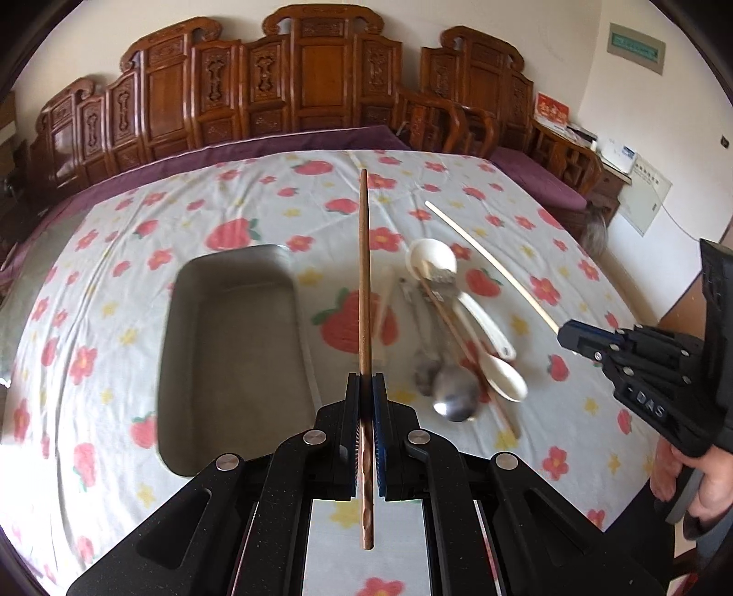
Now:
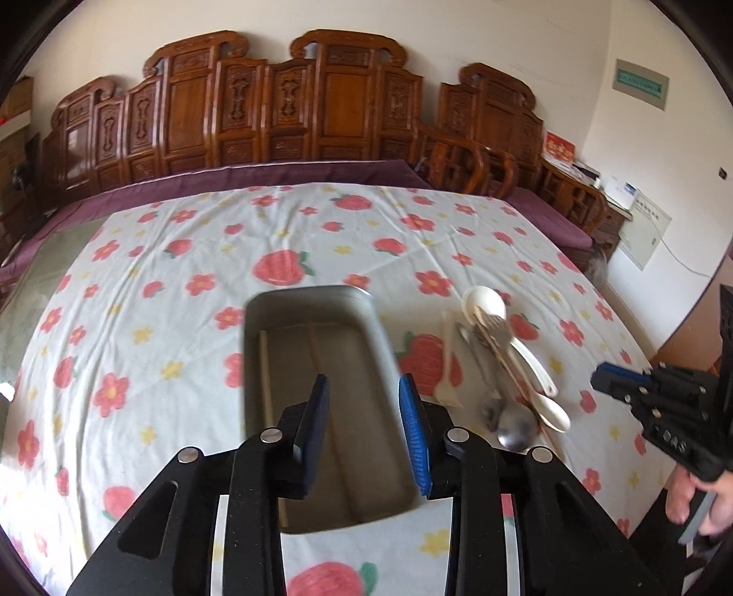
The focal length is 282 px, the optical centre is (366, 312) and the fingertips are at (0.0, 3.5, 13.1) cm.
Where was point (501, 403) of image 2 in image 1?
[438, 365]
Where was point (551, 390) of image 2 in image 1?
[508, 353]
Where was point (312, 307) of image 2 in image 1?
[242, 269]
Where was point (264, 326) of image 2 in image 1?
[203, 291]
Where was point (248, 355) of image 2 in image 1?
[184, 318]
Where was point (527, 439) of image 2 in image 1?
[473, 407]
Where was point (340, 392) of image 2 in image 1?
[264, 349]
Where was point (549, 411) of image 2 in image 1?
[502, 377]
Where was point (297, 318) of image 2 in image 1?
[233, 281]
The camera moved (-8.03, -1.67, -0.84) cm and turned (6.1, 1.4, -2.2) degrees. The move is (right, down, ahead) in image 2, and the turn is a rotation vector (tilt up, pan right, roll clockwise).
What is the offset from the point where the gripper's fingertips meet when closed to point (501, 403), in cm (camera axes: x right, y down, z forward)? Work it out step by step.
In image 1: (438, 365)
Lens distortion: too large to triangulate
Depth: about 26.2 cm
Right of the camera: about 14.2 cm
Down from the camera: about 9.7 cm
Offset = (right, down, depth) - fingertips = (14.2, 9.7, 26.2) - (0.0, 3.5, 13.1) = (14.2, 6.2, 13.1) cm
Between the fingers? no
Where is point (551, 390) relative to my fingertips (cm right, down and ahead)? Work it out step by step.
In image 1: (508, 353)
Lens distortion: too large to triangulate
Depth: about 27.2 cm
Right of the camera: about 22.0 cm
Down from the camera: about 9.3 cm
Offset = (right, down, depth) - fingertips = (22.0, 9.3, 27.2) - (0.0, 3.5, 13.1) = (22.0, 5.8, 14.1) cm
Between the fingers? no
